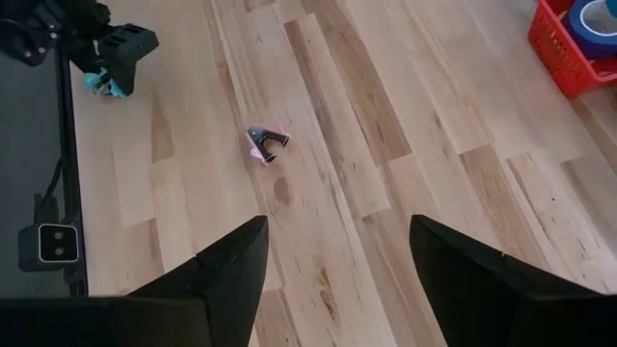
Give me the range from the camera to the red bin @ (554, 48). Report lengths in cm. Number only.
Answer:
32.3
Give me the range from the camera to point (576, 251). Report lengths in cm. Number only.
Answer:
29.9
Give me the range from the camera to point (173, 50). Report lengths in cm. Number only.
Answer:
43.6
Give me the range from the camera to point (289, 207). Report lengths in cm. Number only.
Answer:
35.2
